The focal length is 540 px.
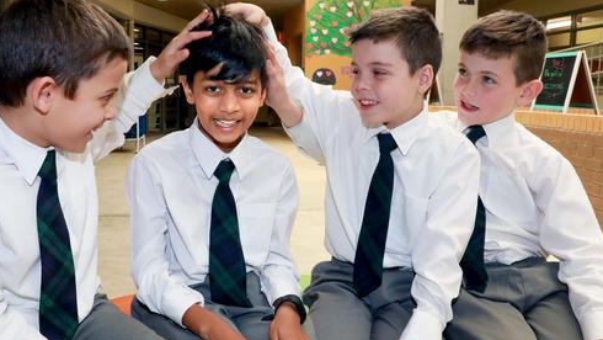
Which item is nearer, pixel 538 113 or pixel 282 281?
pixel 282 281

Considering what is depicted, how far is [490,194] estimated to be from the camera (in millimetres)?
1548

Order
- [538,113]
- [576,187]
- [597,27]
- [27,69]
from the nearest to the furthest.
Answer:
1. [27,69]
2. [576,187]
3. [538,113]
4. [597,27]

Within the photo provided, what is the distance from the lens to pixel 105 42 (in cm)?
112

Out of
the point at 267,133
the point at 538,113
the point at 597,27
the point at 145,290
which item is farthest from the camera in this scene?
the point at 267,133

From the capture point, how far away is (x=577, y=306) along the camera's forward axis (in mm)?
1394

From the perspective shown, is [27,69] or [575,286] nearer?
[27,69]

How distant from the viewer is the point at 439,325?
48.5 inches

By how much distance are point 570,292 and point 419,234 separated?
1.38 feet

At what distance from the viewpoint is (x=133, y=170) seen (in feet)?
4.42

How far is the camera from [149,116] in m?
11.3

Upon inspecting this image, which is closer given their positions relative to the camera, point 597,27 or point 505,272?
point 505,272

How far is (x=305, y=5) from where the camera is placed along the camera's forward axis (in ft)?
32.9

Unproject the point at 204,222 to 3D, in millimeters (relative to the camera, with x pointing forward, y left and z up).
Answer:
(1355, 246, -133)

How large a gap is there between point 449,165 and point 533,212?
13.1 inches

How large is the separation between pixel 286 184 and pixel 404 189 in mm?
309

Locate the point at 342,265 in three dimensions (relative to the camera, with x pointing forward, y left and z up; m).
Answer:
(1.51, -0.11, -0.26)

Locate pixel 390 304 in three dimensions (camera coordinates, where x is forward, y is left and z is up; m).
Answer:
(1.41, -0.23, -0.35)

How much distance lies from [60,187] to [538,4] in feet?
35.3

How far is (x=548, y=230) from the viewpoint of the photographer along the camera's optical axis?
4.87ft

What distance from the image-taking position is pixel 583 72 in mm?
4061

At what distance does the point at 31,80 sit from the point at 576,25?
10.0 m

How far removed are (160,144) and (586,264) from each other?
1137 mm
